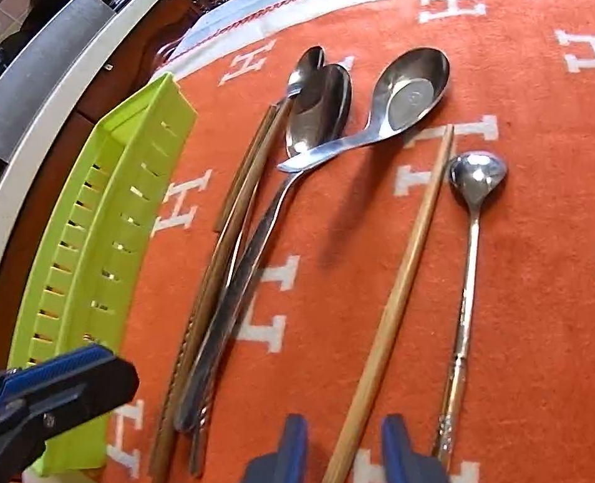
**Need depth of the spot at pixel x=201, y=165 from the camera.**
Approximately 26.3 centimetres

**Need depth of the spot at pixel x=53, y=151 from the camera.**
Approximately 42.4 centimetres

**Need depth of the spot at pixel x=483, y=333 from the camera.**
Approximately 11.7 centimetres

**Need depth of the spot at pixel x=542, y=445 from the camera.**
Approximately 8.9 centimetres

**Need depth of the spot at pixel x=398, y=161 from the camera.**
Approximately 17.3 centimetres

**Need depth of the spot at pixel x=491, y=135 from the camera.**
Approximately 15.4 centimetres

